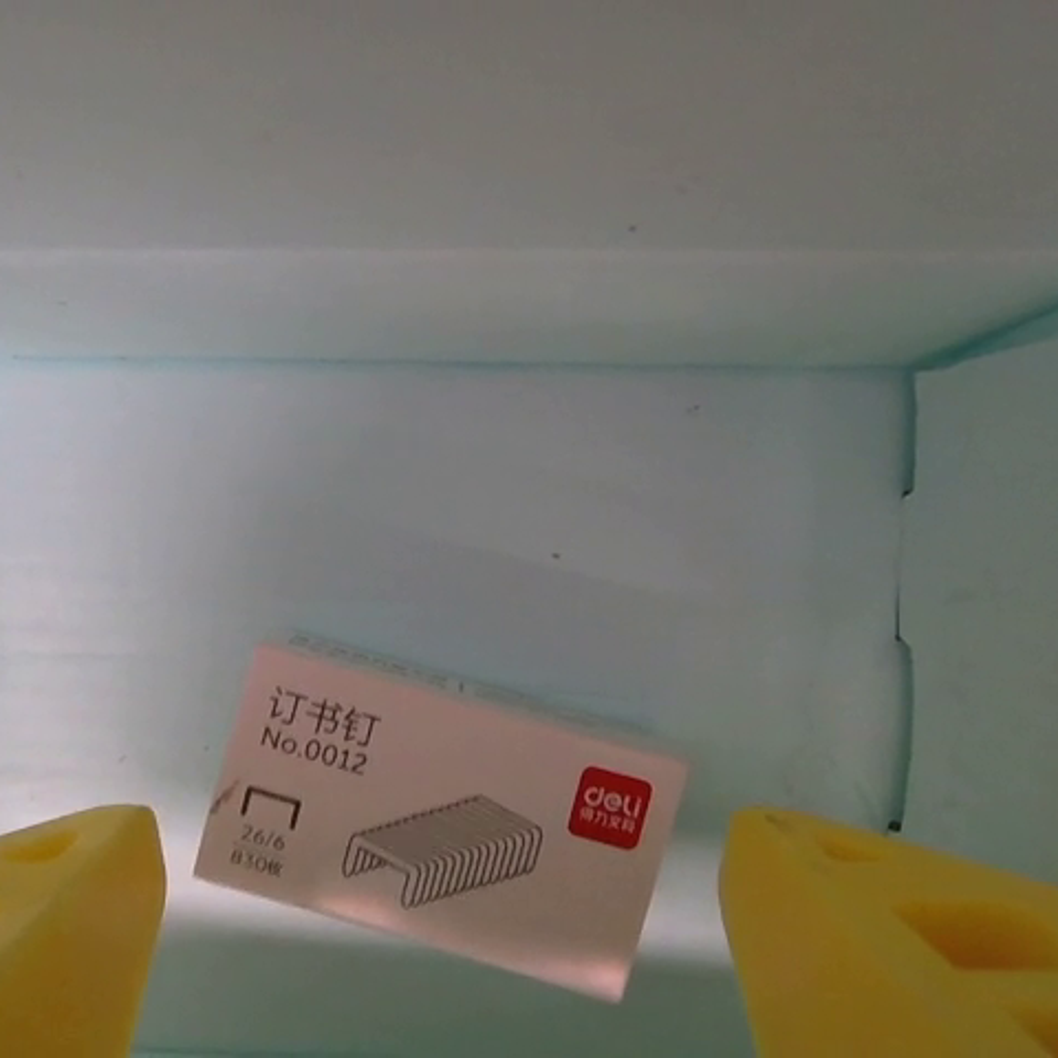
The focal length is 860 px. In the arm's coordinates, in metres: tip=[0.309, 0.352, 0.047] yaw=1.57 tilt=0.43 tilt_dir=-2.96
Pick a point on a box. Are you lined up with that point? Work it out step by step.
Box: at (402, 803)
Going straight down, the gripper lands at: (448, 813)
Error right in the image ≈ -0.005 m
Error up in the image ≈ 0.001 m
Image right, in the arm's axes = (cos(yaw), sin(yaw)) = (cos(1.57), sin(1.57)) = (0.001, 1.000)
Image up, in the arm's axes = (-sin(yaw), cos(yaw)) = (-1.000, 0.001)
Move = error right × image right + error up × image up = -0.005 × (0.001, 1.000) + 0.001 × (-1.000, 0.001) = (-0.001, -0.005) m
Target = tip + move = (0.309, 0.352) + (-0.001, -0.005) = (0.308, 0.347) m
Distance to move = √((-0.001)² + (-0.005)²) = 0.005 m
Lined up (within 0.02 m)? 0.005 < 0.02, so yes
